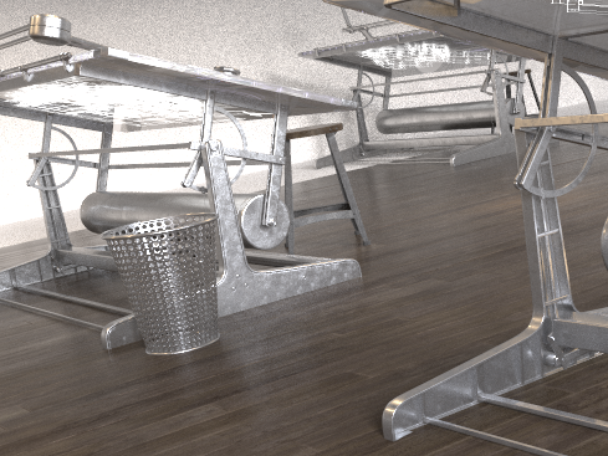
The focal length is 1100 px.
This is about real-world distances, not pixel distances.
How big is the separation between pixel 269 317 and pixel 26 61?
5493 mm

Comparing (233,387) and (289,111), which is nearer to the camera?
(233,387)

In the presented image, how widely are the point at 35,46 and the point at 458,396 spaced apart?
22.4ft

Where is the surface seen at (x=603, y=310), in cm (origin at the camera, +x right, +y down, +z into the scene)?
(70, 19, 251)

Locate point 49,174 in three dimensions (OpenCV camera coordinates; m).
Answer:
(-1.16, -0.24, 5.16)

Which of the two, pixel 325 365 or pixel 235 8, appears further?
pixel 235 8

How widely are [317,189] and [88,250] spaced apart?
2.54m

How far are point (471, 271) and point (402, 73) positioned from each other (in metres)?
5.46

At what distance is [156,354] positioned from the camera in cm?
331

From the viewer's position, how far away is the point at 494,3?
6.96 feet

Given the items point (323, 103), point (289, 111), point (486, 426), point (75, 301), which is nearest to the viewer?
point (486, 426)

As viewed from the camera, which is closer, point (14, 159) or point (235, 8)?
point (14, 159)

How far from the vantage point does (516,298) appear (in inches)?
127

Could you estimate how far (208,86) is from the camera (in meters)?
3.66

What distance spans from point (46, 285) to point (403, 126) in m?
4.19

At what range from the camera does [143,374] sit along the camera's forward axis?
3.10 m

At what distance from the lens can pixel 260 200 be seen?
3867mm

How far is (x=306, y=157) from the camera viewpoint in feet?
32.0

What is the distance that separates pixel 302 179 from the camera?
811 cm

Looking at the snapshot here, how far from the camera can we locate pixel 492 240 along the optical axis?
4268mm

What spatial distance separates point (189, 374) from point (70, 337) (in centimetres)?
91

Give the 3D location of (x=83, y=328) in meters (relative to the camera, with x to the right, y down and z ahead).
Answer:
(-0.76, 0.35, 3.90)

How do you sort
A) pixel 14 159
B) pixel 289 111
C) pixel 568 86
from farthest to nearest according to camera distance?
pixel 568 86 → pixel 14 159 → pixel 289 111
